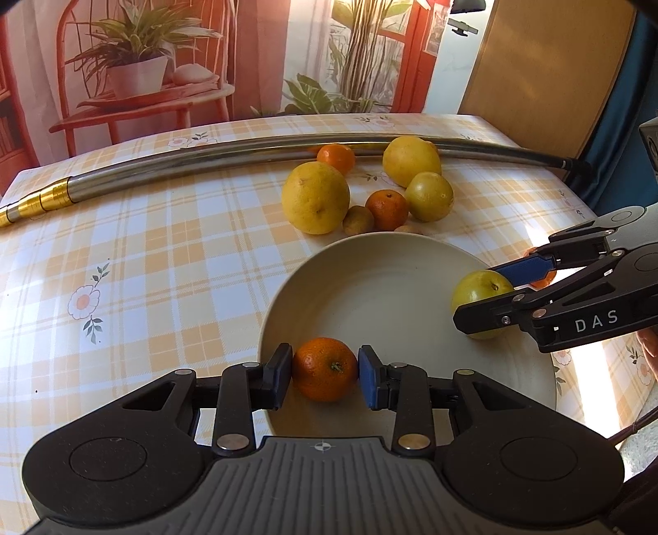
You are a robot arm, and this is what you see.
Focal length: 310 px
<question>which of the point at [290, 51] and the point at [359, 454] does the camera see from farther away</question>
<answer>point at [290, 51]</answer>
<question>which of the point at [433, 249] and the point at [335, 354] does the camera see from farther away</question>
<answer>point at [433, 249]</answer>
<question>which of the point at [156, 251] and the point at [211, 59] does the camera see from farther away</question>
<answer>point at [211, 59]</answer>
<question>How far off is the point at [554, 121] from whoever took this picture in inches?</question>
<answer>18.5</answer>
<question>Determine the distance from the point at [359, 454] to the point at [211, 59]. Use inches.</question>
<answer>28.2</answer>
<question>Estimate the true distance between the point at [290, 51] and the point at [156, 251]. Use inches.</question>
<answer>22.8</answer>
